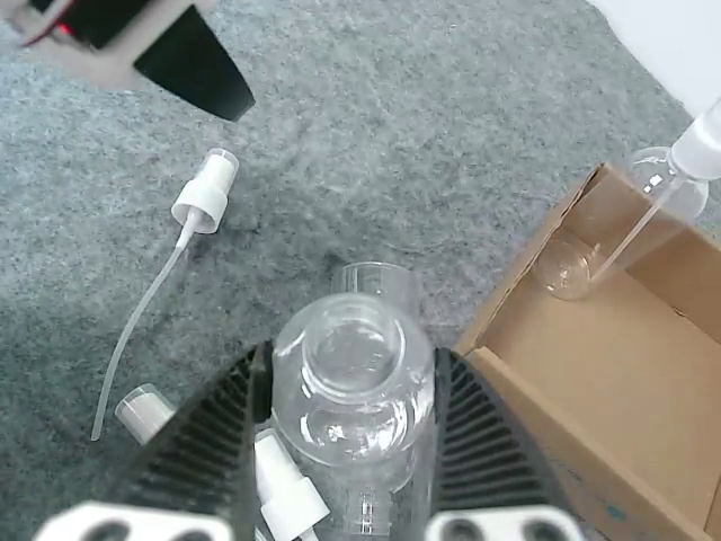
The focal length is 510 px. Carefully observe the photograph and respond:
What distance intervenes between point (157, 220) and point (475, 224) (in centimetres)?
17.1

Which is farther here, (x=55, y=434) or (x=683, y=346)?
(x=683, y=346)

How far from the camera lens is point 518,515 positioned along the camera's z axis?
0.08m

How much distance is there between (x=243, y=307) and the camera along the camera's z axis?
24.1cm

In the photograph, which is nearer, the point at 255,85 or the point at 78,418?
the point at 78,418

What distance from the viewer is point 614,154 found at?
1.147ft

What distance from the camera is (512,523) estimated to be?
2.98 inches

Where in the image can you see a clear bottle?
(355, 382)

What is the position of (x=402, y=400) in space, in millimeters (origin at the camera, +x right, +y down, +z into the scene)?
(8, 34, 133)

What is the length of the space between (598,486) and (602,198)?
0.471 ft

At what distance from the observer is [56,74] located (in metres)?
0.27

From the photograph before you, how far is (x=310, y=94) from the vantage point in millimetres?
306

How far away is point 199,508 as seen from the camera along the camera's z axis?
78 millimetres

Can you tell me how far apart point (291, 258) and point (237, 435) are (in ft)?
0.54

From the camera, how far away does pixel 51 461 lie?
19.7 centimetres

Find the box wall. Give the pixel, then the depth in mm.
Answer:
[541, 419], 216 mm

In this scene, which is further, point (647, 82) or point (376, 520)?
point (647, 82)

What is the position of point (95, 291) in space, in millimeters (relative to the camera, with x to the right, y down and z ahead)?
(-123, 9, 229)

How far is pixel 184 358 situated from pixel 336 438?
0.12m
